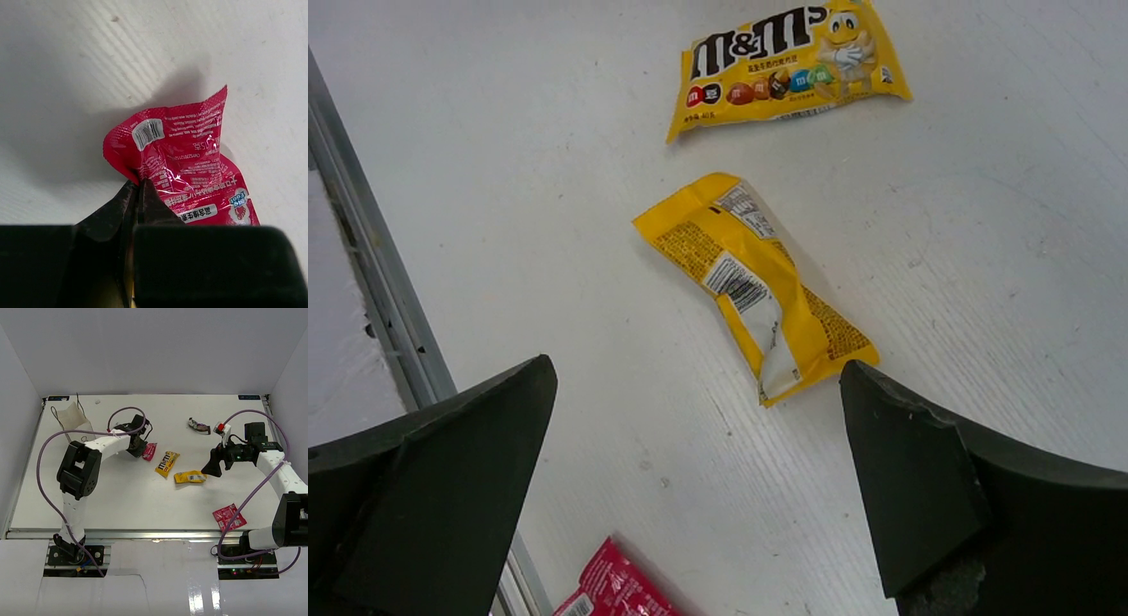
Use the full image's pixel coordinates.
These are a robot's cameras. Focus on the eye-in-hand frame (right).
**How far does the metal rail at x=378, y=296 sit from the gripper fingertips? [centimetres] A rough figure will do.**
34

**Determine if the plain yellow packet at x=756, y=289 is positioned left of the end effector.**
No.

